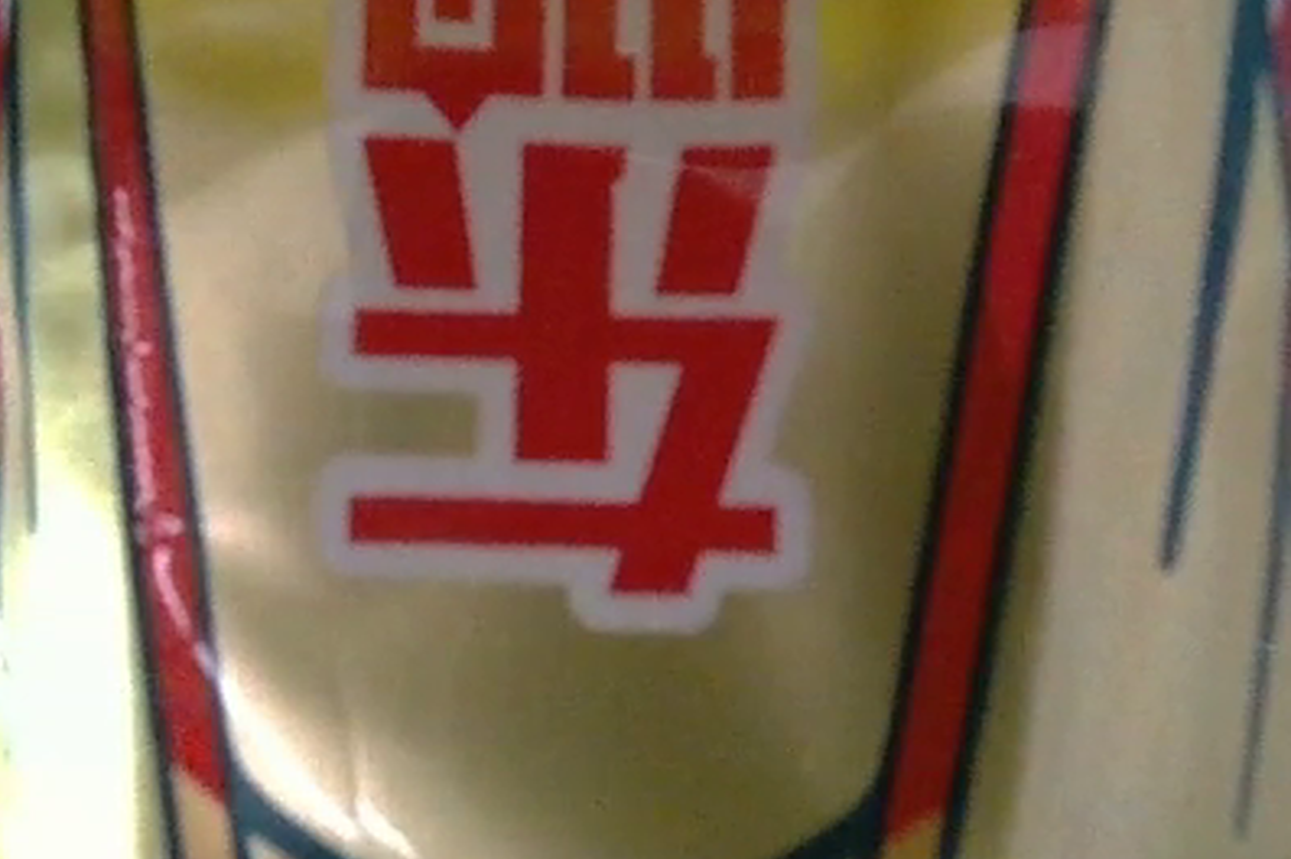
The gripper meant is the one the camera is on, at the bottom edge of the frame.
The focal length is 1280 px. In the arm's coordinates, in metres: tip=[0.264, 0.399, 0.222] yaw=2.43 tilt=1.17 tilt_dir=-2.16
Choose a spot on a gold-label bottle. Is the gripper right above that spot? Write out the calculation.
Gold-label bottle: at (564, 681)
Where the gripper would land: (632, 841)
Error right in the picture ≈ 0.008 m (measured parallel to the ground, though from here the point appears left of the landing spot)
Error up in the picture ≈ -0.008 m (measured parallel to the ground, though from here the point appears above the landing spot)
Picture right, in the arm's axes = (cos(yaw), sin(yaw)) = (cos(2.43), sin(2.43)) = (-0.757, 0.653)
Picture up, in the arm's axes = (-sin(yaw), cos(yaw)) = (-0.653, -0.757)
Move = error right × picture right + error up × picture up = 0.008 × (-0.757, 0.653) + (-0.008) × (-0.653, -0.757) = (-0.001, 0.011) m
Goal = tip + move = (0.264, 0.399) + (-0.001, 0.011) = (0.263, 0.410) m
Distance to move = √((-0.001)² + 0.011²) = 0.011 m
Lined up (within 0.02 m)? 0.011 < 0.02, so yes
